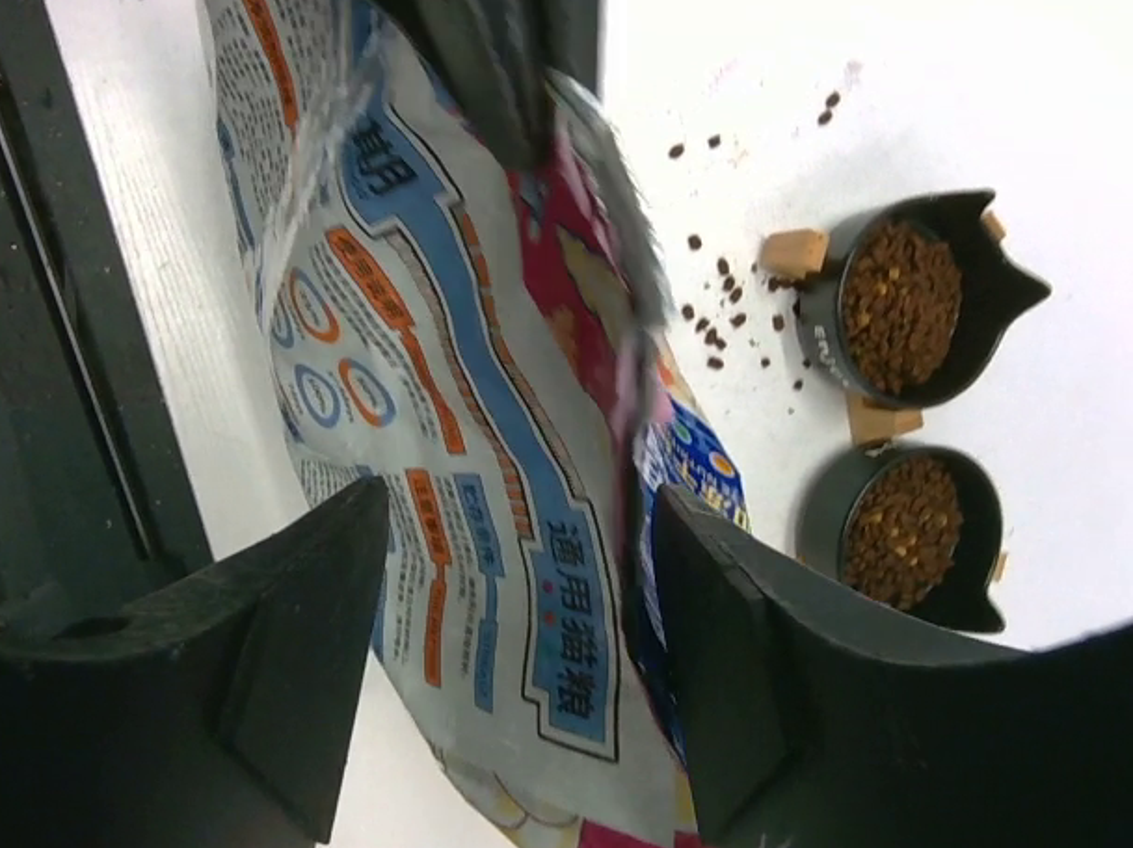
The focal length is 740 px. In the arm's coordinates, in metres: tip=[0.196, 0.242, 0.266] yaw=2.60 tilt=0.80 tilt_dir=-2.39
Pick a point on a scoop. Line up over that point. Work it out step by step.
Scoop: pixel (1003, 291)
Going straight down, the gripper lands at: (479, 461)
Gap right in the picture ≈ 0.361 m
Gap up in the picture ≈ 0.057 m
Picture right, in the arm's axes = (cos(yaw), sin(yaw)) = (cos(2.60), sin(2.60)) = (-0.857, 0.516)
Picture up, in the arm's axes = (-sin(yaw), cos(yaw)) = (-0.516, -0.857)
Move = gap right × picture right + gap up × picture up = 0.361 × (-0.857, 0.516) + 0.057 × (-0.516, -0.857) = (-0.339, 0.137) m
New position = tip + move = (0.196, 0.242) + (-0.339, 0.137) = (-0.143, 0.379) m
Distance to move = √((-0.339)² + 0.137²) = 0.366 m
Lined up to begin with (within 0.02 m)? 0.366 ≥ 0.02, so no
